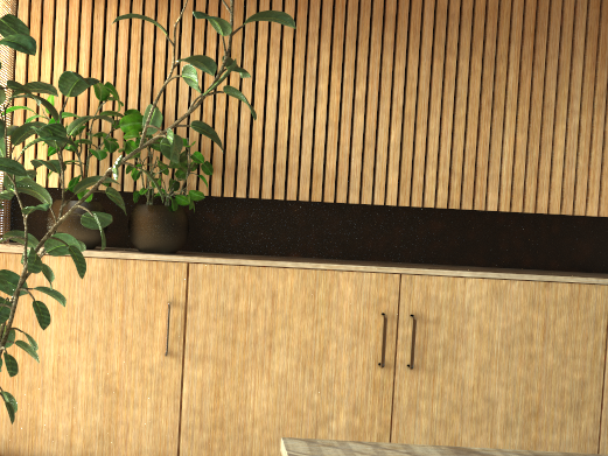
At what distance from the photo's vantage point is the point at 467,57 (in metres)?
6.73

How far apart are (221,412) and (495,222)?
7.45 feet

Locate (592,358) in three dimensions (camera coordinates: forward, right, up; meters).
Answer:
(6.20, 1.67, -0.76)

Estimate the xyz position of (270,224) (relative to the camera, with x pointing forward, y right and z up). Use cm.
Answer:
(682, -22, 2)

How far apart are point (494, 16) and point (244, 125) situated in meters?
1.71

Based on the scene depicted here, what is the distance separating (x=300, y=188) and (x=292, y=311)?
0.96 m

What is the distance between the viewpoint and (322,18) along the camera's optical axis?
261 inches

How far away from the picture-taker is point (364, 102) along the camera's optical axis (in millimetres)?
6665

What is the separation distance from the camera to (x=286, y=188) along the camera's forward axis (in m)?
6.83

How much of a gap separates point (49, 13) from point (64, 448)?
2.71m

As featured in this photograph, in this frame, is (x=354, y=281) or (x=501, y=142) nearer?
(x=354, y=281)

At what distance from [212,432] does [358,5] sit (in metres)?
2.91

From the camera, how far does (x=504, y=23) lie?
675 centimetres

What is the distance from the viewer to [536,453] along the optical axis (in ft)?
9.27

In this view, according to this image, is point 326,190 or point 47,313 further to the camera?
point 326,190

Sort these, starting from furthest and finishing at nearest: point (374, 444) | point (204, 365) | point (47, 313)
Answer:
point (204, 365) > point (47, 313) > point (374, 444)

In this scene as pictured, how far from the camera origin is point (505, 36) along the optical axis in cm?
675

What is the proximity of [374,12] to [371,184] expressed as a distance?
1087mm

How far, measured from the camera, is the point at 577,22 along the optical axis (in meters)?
6.79

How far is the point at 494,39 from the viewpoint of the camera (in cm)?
674

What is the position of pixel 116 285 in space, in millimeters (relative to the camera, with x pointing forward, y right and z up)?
(5931, -1090, -331)

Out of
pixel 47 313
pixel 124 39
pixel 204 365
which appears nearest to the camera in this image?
pixel 47 313
